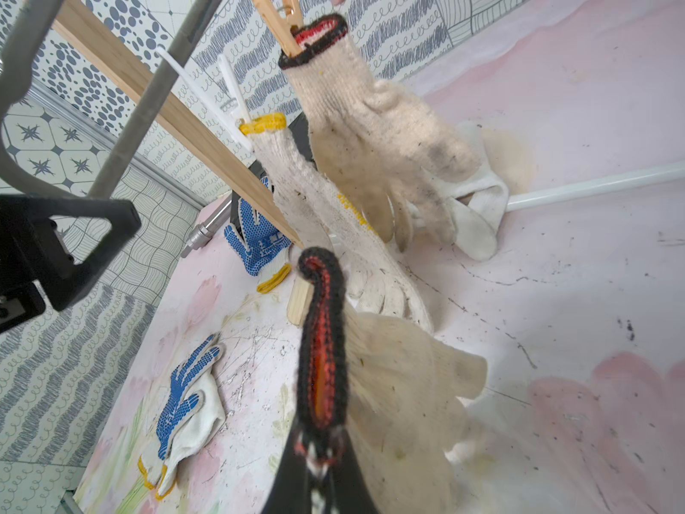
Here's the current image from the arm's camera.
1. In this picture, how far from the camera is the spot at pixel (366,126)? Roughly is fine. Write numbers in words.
two hundred twenty-five millimetres
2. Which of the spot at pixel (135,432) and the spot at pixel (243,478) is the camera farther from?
the spot at pixel (135,432)
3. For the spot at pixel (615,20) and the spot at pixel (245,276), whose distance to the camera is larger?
the spot at pixel (245,276)
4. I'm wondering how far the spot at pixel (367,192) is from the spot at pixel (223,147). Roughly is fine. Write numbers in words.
one hundred sixty millimetres
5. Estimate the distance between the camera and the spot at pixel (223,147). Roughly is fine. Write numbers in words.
two hundred ninety-four millimetres
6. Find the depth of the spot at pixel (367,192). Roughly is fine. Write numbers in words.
two hundred eighty-five millimetres
